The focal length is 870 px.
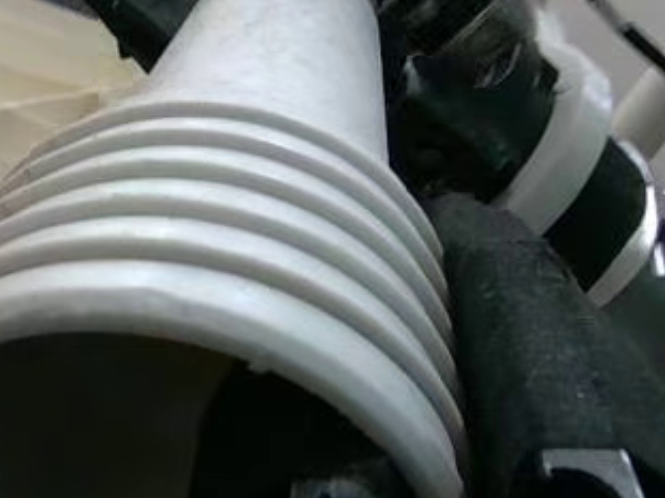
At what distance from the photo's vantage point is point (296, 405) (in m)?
0.063

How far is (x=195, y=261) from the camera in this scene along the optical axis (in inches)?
2.35

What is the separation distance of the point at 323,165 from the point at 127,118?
0.018 metres

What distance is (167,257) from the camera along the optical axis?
2.36 inches

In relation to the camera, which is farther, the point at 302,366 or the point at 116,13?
the point at 116,13

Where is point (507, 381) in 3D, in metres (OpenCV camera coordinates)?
(0.013, 0.010, 0.065)

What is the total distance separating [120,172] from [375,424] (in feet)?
0.091

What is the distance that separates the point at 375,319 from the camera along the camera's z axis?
0.201 ft

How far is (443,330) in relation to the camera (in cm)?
7.2

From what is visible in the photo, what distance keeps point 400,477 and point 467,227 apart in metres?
0.031

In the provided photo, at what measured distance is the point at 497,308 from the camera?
7.2 centimetres

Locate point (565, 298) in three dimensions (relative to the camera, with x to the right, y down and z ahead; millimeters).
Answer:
(19, 4, 73)

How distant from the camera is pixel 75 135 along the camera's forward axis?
0.074 meters

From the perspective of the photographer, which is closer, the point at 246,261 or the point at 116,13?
the point at 246,261

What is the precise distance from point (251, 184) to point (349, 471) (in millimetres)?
22

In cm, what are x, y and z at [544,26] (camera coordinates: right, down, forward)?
(4.7, -5.0, 18.9)

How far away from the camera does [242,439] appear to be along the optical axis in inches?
2.46

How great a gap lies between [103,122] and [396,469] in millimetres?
38

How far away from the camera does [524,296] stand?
7.2cm

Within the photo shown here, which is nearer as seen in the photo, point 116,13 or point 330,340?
point 330,340
